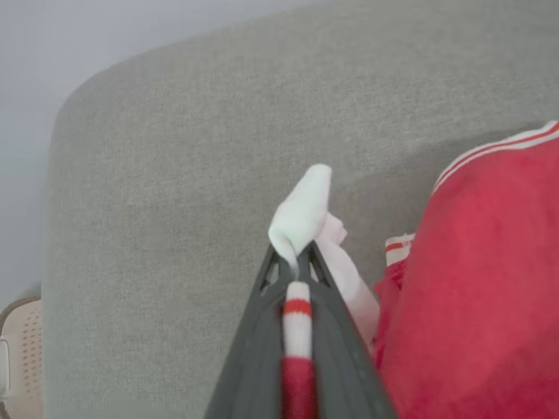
### Measure the point at (103, 384) to the point at (287, 17), straight line. (Unit: cm) Tell me briefly.
Around 36.2 cm, point to point.

### If I'm looking through this camera, how far away is the point at (179, 131) in cm? Tell me briefly.
Somewhere near 26.7 cm.

### The point at (126, 267): more than 20 cm from the lens or not? (Y/N)
Y.

### What's the distance from my viewpoint to the point at (287, 17) in cm? Answer in a sentence.
That's 26.6 cm.

### How far away does the point at (449, 75) sit from the point where this was shot in cm? Tell me briefly.
21.0 cm, roughly.

### i need the depth for the point at (379, 115)
(Unit: cm) Answer in a sentence.
That's 21.7 cm.

### how far away is the point at (185, 145) from the camera in this shot
(Unit: cm) Tell me briefly.
Maybe 26.1 cm.

### Give me the range from the camera to the point at (103, 384). (Unit: cm) Tell me briefly.
Depth: 24.2 cm.

